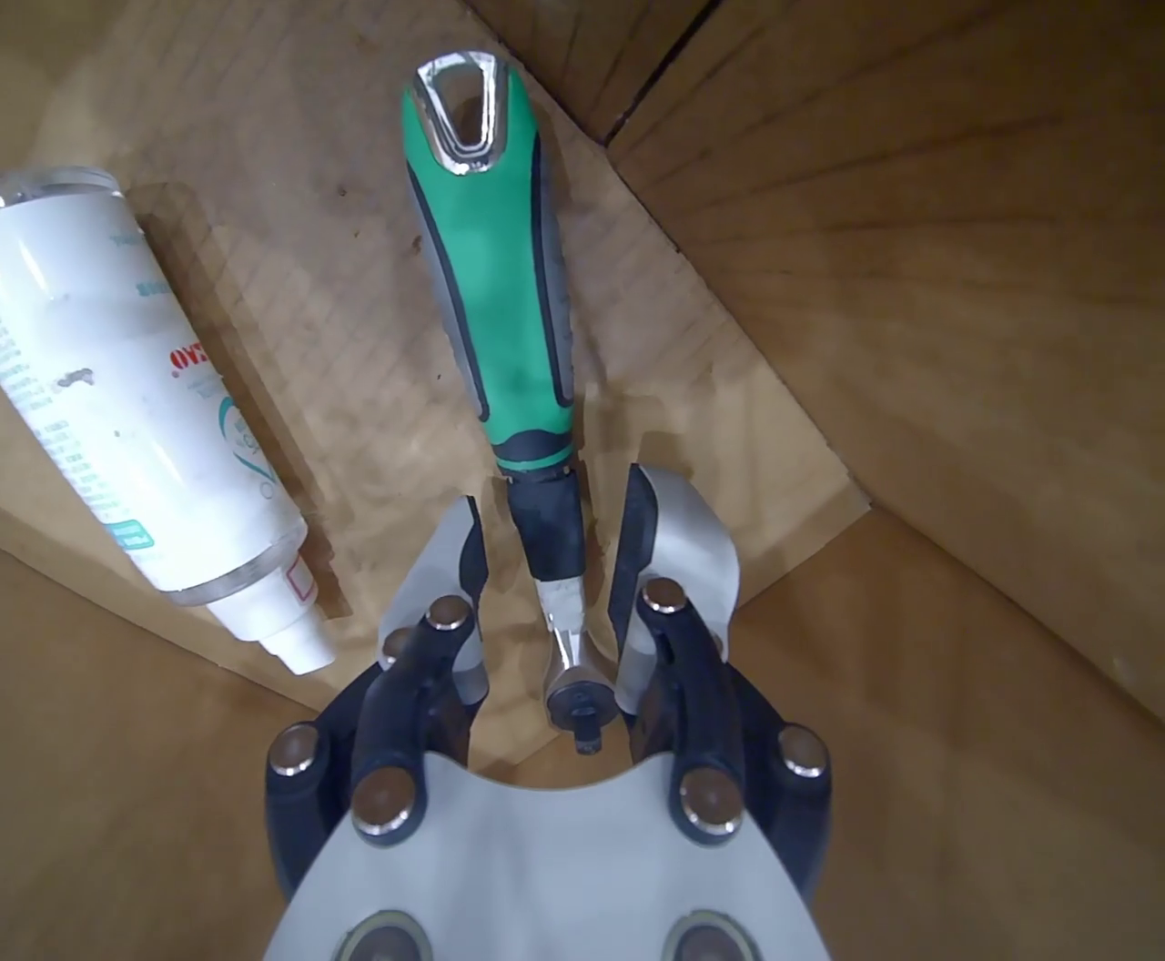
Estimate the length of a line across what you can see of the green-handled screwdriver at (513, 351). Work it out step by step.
Physical size ≈ 19.4 cm
Endpoints: (454, 53), (594, 750)
Size in pixels = √((594 - 454)² + (750 - 53)²) = 711 px
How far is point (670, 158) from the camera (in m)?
0.081
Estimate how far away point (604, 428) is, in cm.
13.7
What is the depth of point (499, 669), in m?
0.182
